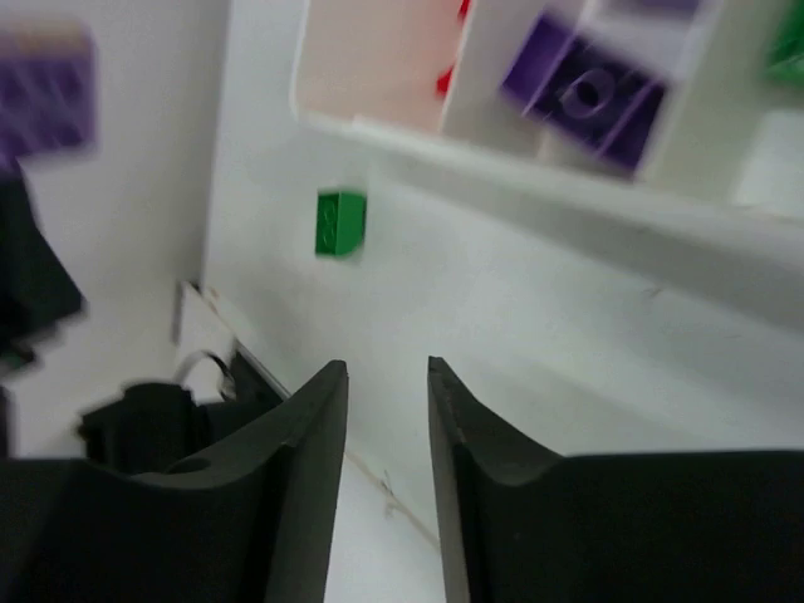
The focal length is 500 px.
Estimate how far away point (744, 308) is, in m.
0.173
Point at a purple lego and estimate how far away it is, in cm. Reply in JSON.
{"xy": [565, 81], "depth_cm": 17.0}
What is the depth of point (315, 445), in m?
0.092
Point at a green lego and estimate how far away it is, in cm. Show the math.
Pixel: (342, 207)
Edge pixels: (339, 255), (342, 189)
Size in the image = √((342 - 339)² + (255 - 189)²) = 66 px
True size ≈ 4.4 cm
Distance from the camera = focal length · true size / size in the image = 500 · 4.4 / 66 = 33.3 cm
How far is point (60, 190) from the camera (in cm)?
57.6
